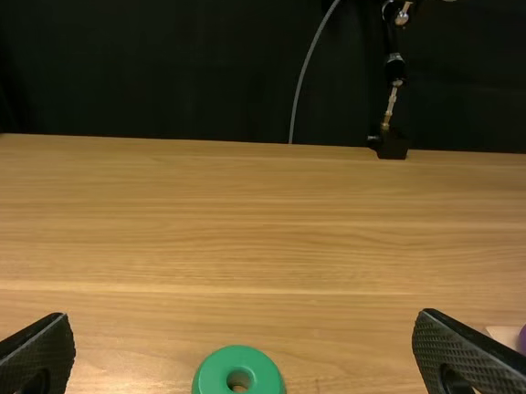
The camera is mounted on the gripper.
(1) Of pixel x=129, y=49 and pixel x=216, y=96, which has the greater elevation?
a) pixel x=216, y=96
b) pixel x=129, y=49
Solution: b) pixel x=129, y=49
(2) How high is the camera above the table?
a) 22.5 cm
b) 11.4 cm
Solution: a) 22.5 cm
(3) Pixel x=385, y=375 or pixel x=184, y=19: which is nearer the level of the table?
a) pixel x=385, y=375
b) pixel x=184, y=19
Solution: a) pixel x=385, y=375
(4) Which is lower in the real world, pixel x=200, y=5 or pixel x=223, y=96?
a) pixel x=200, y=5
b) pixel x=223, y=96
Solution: b) pixel x=223, y=96
